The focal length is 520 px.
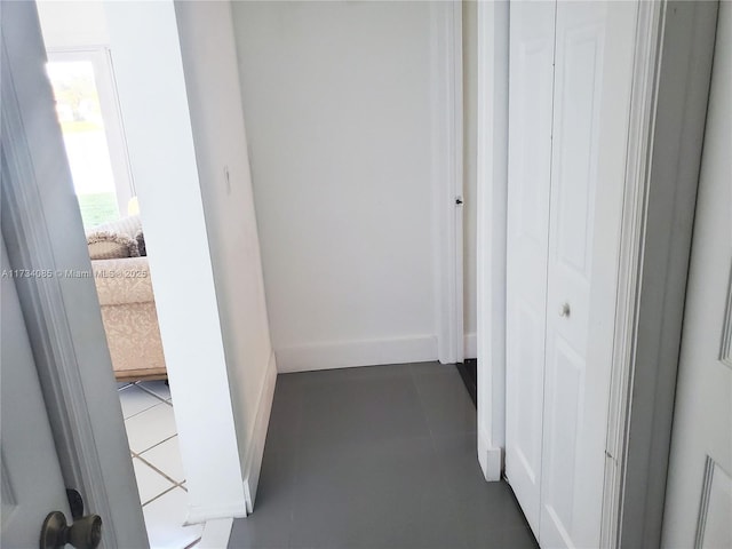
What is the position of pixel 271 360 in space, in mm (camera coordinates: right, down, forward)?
(-522, 478, 2885)

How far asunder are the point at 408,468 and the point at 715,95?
173 cm

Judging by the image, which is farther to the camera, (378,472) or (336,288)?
(336,288)

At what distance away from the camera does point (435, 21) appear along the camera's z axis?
8.42 feet

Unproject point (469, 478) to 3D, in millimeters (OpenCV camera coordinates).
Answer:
(404, 797, 2035)

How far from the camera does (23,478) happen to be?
0.61 metres

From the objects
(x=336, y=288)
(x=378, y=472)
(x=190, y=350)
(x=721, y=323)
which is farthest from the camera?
(x=336, y=288)

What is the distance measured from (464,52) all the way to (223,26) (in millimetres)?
1169

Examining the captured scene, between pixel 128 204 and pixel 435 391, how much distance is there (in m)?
3.84

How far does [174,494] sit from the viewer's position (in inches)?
81.0

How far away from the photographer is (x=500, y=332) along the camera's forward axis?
1874 mm

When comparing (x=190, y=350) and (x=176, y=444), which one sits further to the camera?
(x=176, y=444)

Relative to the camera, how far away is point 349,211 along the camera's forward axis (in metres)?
2.84

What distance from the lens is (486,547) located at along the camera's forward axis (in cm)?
171

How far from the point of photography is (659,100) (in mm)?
834

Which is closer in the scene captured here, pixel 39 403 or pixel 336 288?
pixel 39 403

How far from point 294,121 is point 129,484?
2.15m

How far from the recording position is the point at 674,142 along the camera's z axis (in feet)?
2.78

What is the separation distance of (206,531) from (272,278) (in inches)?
54.2

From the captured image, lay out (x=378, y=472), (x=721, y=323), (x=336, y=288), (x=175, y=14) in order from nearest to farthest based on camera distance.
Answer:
(x=721, y=323)
(x=175, y=14)
(x=378, y=472)
(x=336, y=288)

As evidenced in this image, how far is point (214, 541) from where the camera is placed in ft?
5.91

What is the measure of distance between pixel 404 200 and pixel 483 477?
1.47 metres

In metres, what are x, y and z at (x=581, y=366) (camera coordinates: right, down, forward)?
(0.54, 0.23, 1.31)
